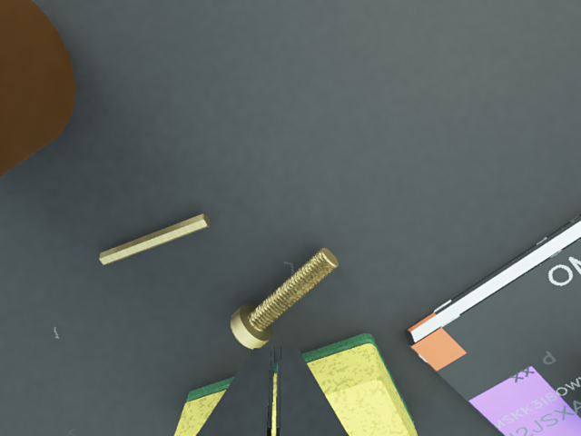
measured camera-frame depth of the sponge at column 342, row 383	16.3 centimetres
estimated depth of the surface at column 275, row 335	18.7 centimetres
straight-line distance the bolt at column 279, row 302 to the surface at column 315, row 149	6.4 centimetres
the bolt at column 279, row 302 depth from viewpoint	16.3 centimetres
